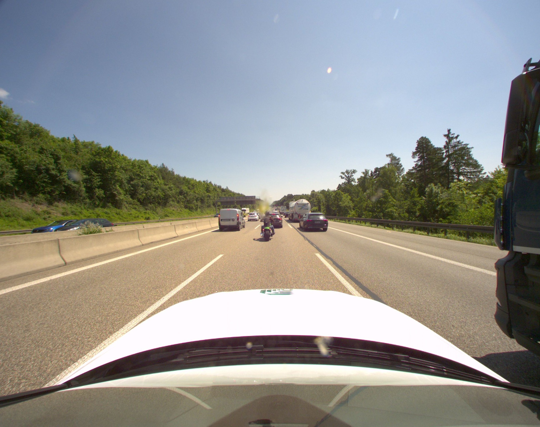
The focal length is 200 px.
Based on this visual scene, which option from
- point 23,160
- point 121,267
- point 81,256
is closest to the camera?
point 121,267

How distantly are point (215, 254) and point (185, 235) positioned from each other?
7.84 meters

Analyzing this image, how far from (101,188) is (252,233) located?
45430mm

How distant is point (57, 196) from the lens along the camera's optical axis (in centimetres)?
3417

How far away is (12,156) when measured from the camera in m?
30.1

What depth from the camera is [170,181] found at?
7042 cm

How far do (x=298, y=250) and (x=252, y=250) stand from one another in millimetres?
1867

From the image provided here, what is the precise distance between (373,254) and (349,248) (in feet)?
4.14

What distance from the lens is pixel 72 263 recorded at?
6.43m

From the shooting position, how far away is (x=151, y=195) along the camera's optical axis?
56241 mm

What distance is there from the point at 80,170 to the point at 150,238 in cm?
4337

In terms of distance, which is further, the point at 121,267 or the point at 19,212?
the point at 19,212

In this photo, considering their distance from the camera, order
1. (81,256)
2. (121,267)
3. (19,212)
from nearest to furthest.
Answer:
(121,267), (81,256), (19,212)

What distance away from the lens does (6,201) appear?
26.7 metres

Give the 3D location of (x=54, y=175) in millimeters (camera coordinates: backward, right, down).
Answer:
(-32788, -35667, -5831)

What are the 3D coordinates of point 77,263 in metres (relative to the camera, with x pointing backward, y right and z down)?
(-6.50, -6.31, 1.62)

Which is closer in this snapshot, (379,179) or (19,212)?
(19,212)

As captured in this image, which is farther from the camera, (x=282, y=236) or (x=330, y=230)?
(x=330, y=230)

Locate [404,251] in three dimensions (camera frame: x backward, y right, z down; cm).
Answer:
(-748, 483, 143)

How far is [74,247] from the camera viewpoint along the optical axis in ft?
21.9

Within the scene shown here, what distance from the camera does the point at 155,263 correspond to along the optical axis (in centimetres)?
623

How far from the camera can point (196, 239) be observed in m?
12.0

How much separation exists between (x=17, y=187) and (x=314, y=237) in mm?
42831
